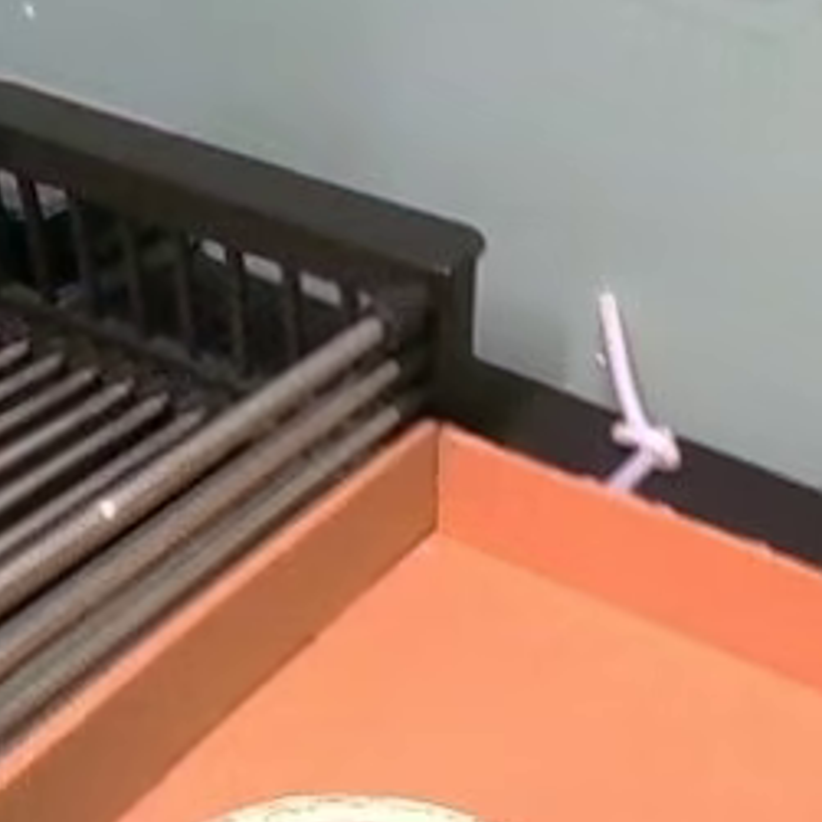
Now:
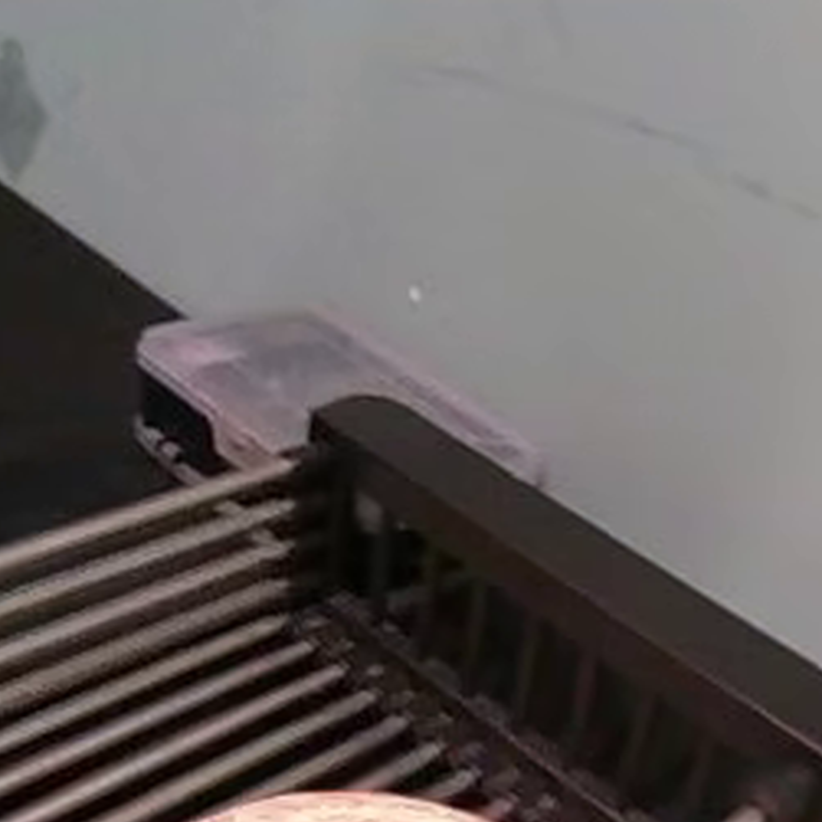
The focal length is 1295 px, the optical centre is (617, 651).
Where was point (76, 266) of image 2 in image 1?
out of view
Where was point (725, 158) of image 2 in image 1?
out of view
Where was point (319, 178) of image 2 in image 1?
out of view
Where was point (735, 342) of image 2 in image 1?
out of view
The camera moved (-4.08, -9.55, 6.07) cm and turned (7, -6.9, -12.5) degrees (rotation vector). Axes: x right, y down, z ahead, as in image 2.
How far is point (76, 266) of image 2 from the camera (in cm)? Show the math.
Match in image 1: out of view, so can't triangulate
Estimated depth ≈ 69.1 cm
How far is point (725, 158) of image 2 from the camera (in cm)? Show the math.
Match in image 1: out of view, so can't triangulate
Estimated depth ≈ 41.3 cm
